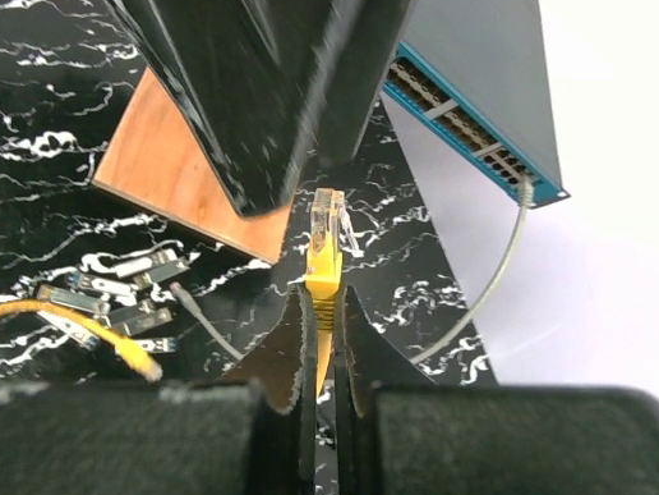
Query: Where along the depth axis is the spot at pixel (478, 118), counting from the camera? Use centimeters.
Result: 39.9 centimeters.
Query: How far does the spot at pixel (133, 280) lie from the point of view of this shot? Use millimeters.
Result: 505 millimeters.
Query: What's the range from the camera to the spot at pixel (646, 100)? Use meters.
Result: 0.559 meters.
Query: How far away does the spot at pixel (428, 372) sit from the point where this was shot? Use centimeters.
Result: 72.3 centimeters.
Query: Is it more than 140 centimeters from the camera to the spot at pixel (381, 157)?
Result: No.
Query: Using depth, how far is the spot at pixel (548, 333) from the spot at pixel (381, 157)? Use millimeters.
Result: 362 millimeters.
